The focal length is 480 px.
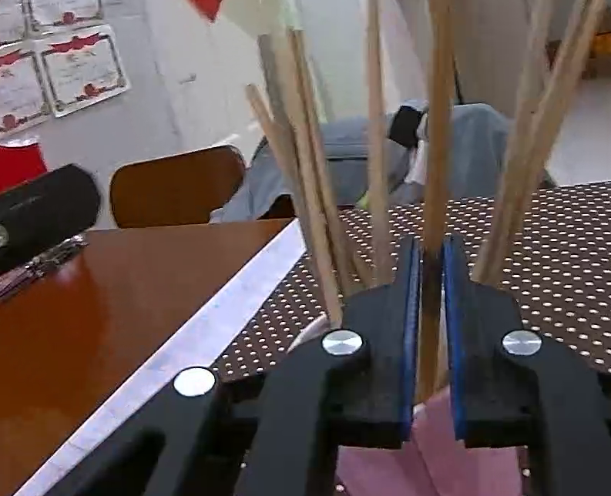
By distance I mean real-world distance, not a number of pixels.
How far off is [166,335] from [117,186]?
2.325 feet

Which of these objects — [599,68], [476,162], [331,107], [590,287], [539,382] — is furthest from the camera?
[599,68]

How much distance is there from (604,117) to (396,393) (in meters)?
3.265

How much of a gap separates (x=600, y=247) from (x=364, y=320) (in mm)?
333

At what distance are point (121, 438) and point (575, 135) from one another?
3.020 m

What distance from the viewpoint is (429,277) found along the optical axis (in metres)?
0.119

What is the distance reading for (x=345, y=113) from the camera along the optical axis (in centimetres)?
224.8

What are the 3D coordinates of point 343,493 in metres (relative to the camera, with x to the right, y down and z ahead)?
(0.011, 0.134, 0.235)

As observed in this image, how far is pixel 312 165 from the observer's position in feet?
0.666

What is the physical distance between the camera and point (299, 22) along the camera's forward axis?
210.5 centimetres

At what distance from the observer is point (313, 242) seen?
0.201 m

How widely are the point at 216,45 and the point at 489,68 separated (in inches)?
88.93

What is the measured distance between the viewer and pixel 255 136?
1.990 m

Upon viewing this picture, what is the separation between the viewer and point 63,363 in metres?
0.452

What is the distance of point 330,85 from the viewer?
2211mm

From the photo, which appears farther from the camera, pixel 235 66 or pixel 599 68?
pixel 599 68

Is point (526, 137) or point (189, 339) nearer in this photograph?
point (526, 137)

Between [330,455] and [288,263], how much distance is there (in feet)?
1.466

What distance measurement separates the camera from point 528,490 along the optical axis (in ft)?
0.636

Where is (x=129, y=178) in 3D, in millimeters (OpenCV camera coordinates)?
(-406, -135, 1036)

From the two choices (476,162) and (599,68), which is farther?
(599,68)

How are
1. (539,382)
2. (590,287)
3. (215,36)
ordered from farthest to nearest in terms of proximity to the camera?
(215,36), (590,287), (539,382)

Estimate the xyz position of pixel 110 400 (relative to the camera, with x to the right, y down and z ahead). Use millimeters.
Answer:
(-170, 135, 370)
